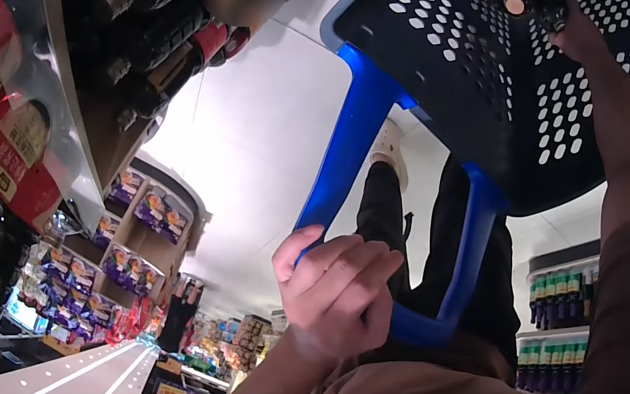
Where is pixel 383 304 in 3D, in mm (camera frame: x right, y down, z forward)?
(57, 88, 270)

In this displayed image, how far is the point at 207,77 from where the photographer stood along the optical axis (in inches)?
57.84

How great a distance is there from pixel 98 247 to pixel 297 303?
108.79 inches

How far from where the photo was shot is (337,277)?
0.806 feet

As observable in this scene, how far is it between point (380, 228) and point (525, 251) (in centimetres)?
142.0

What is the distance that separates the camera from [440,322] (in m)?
0.339

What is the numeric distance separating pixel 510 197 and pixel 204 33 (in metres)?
0.531

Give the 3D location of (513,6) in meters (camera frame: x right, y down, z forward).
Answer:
(0.320, -0.334, 0.441)

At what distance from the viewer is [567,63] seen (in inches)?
18.59

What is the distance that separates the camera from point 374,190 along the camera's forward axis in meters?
1.033

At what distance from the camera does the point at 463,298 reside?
0.353 meters

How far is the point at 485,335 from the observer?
0.429 m

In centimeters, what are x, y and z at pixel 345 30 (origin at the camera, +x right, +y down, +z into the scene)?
(2.9, -17.4, 32.7)

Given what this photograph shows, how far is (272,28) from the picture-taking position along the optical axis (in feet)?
3.628

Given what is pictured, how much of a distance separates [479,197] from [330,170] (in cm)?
22.0

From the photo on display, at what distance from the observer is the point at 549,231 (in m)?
1.428
